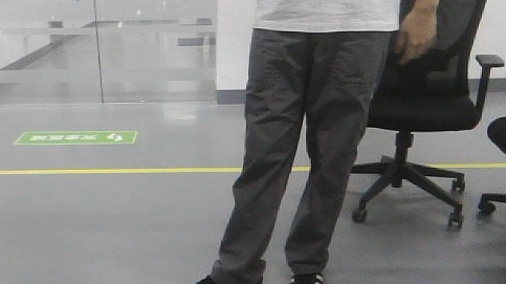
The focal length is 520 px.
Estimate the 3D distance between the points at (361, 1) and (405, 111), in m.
0.792
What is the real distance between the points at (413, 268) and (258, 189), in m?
0.680
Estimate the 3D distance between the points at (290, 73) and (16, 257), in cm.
120.5
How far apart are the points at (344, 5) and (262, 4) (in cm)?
22.4
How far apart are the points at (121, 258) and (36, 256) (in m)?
0.325
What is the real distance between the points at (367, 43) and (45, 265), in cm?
127.4
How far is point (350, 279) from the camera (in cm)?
174.9
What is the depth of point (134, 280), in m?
1.780
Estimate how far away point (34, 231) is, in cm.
216.6
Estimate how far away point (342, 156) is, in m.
1.484
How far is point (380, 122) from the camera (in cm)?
198.6
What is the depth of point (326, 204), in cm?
156.4
